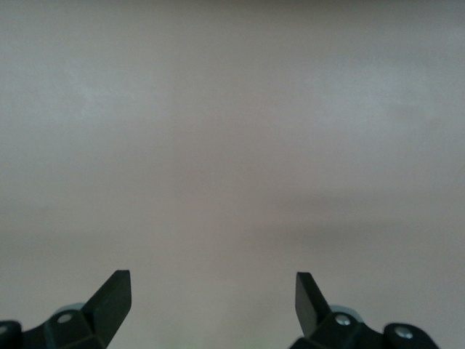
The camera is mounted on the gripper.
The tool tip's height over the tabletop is 0.443 metres.
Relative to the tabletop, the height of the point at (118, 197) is 0.000 metres.
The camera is 0.598 metres above the tabletop.
